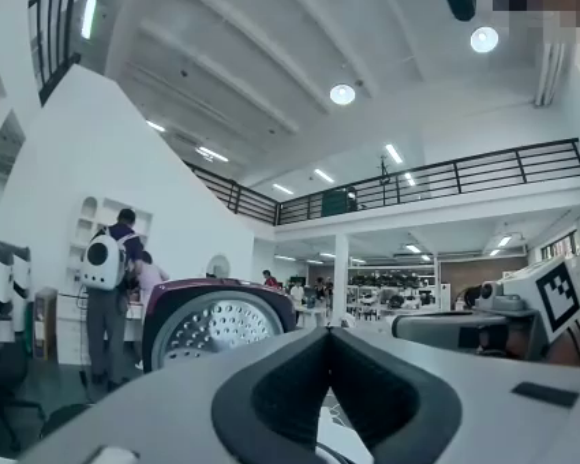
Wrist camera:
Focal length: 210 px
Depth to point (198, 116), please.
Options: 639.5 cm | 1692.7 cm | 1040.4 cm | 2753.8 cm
639.5 cm
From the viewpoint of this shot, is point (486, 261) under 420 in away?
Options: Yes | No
Yes
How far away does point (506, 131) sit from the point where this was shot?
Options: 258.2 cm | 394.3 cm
258.2 cm
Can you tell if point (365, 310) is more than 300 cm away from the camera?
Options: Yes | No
Yes
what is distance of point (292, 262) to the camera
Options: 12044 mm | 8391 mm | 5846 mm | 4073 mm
8391 mm
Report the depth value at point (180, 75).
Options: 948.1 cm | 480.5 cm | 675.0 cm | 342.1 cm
480.5 cm
